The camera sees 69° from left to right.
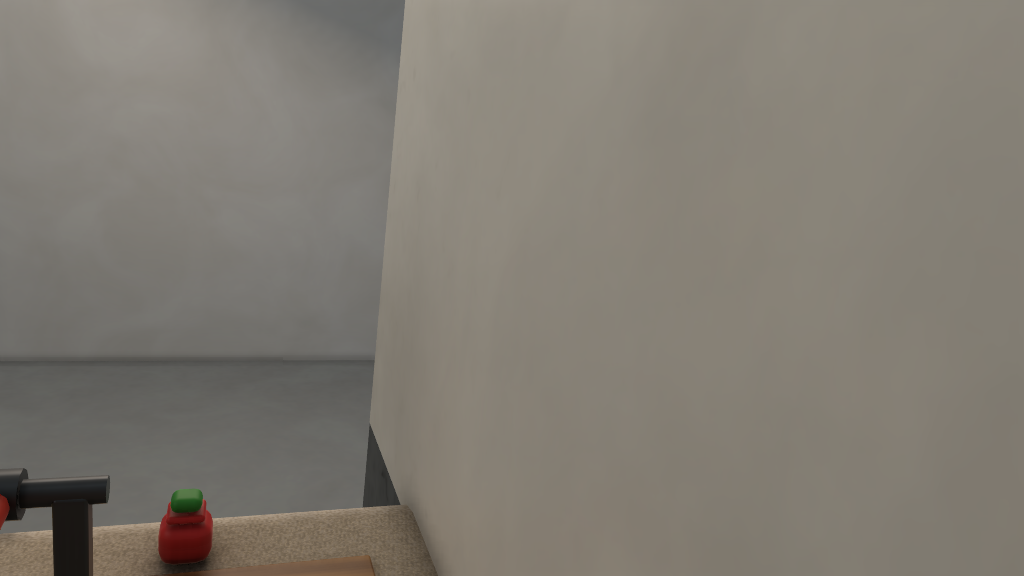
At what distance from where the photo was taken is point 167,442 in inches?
96.39

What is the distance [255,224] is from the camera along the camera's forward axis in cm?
307.4

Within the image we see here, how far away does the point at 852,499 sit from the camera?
0.243 meters

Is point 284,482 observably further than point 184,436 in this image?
No

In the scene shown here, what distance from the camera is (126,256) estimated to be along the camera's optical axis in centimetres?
294.5

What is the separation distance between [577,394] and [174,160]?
287.0cm

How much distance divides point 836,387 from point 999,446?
5.7cm

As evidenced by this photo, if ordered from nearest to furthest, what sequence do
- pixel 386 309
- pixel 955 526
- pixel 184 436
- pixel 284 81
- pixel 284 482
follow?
pixel 955 526, pixel 386 309, pixel 284 482, pixel 184 436, pixel 284 81

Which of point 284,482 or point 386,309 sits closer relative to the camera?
point 386,309

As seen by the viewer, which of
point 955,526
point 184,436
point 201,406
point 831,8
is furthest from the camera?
point 201,406

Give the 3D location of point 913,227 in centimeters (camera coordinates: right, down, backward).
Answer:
(12.0, -1.8, -22.5)

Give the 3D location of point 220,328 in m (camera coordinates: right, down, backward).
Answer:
(-1.216, 0.169, -3.140)

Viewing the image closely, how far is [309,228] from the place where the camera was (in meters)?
3.151

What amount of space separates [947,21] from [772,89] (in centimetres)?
7.4

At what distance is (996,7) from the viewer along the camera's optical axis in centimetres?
20.2

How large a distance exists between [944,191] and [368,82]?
10.018 ft

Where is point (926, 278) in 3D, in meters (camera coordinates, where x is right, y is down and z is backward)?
(0.121, -0.003, -0.220)

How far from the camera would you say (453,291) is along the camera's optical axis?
2.223ft

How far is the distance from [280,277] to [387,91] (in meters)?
0.896

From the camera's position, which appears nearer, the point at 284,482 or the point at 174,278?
the point at 284,482

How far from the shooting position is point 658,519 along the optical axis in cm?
35.0

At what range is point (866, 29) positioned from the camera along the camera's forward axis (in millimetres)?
244

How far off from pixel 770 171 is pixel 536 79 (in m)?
0.256
